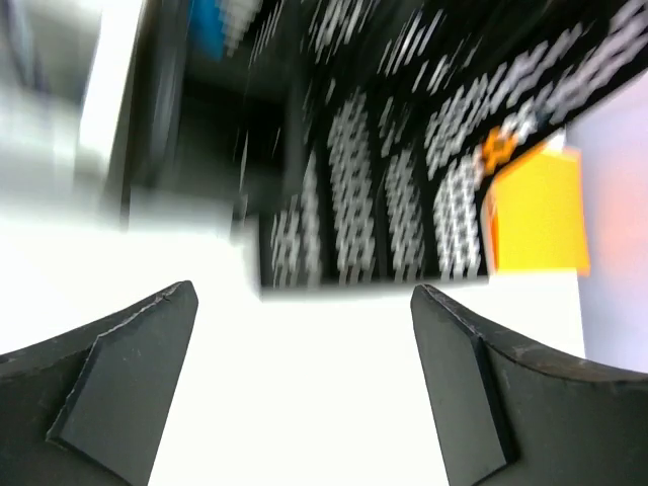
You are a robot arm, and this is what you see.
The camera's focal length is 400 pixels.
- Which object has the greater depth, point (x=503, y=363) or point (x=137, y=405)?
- Point (x=137, y=405) is deeper.
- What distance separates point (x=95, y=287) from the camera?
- Depth: 12.2in.
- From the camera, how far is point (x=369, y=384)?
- Maybe 17.5in.
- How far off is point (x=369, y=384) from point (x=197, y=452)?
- 7.6in or so.
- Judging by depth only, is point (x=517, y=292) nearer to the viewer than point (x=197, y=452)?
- no
